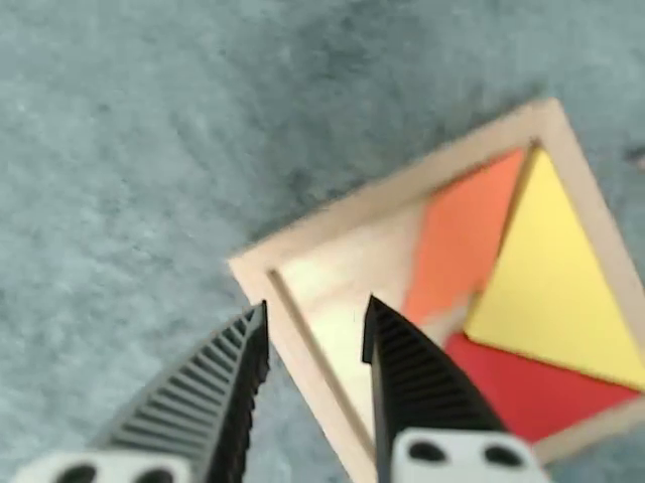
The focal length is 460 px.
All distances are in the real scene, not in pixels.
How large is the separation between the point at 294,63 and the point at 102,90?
0.06 meters

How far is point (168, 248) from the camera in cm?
16.0

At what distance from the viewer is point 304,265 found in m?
0.17

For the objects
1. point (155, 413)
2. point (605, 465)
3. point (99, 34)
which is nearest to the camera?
point (155, 413)

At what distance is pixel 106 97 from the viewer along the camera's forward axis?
14.9 cm

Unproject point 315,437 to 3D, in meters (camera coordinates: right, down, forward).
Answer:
(0.001, 0.081, 0.185)

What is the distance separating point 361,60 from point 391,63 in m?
0.01

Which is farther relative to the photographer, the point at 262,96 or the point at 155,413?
the point at 262,96

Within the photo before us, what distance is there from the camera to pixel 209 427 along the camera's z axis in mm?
81

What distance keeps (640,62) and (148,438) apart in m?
0.18

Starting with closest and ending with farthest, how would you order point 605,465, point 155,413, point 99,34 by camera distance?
point 155,413 → point 99,34 → point 605,465

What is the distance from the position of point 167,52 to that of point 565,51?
5.12 inches

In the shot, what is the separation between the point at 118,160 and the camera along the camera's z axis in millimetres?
154

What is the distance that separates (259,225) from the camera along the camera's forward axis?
161 mm

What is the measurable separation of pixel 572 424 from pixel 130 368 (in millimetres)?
169

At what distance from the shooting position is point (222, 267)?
16.2 cm

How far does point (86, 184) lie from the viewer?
0.16 meters

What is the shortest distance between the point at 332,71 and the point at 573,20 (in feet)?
0.26

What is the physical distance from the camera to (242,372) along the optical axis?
0.323 feet

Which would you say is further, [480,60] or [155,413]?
[480,60]

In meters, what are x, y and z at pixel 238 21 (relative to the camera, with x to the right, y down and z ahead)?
(-0.024, -0.070, 0.149)

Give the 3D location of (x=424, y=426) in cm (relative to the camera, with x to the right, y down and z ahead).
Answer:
(2.0, 3.3, 8.1)

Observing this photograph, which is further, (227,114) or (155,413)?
(227,114)
